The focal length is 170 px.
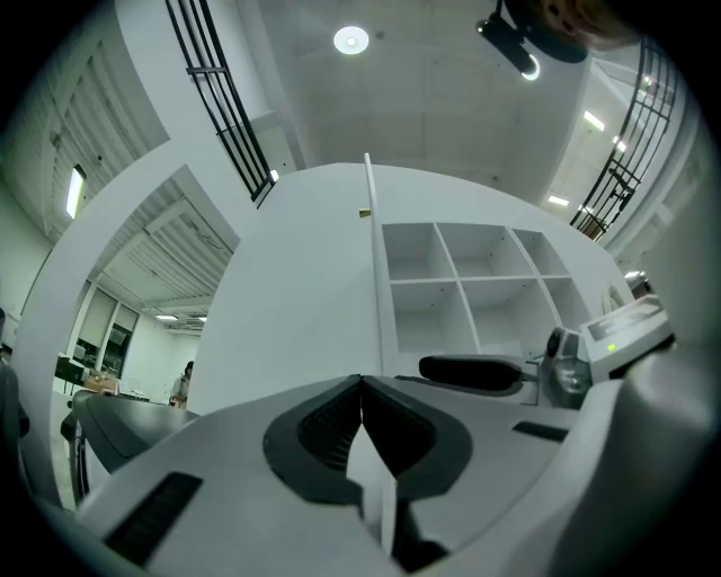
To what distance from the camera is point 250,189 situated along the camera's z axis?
5.370 ft

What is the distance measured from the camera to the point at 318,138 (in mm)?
3437

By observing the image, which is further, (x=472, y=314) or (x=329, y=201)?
(x=329, y=201)

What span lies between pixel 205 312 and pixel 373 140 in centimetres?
579.5

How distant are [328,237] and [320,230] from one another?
4.33 inches

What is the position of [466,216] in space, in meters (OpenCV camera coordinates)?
(0.810, -0.553, 1.097)

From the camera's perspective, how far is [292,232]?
1223 mm

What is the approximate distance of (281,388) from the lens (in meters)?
0.660

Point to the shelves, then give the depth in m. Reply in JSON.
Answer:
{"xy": [473, 283], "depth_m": 0.555}

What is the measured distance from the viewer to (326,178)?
5.614ft

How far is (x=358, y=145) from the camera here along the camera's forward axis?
367.3 cm

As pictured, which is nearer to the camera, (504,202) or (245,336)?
(245,336)

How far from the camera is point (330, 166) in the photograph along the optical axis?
193.3 cm

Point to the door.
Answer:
(368, 260)

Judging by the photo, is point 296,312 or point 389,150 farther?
point 389,150

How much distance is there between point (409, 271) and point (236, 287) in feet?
3.661

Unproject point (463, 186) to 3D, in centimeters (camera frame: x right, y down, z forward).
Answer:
(102.5, -102.1, 136.5)

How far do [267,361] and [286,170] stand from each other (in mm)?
5240

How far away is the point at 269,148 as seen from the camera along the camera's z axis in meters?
3.194
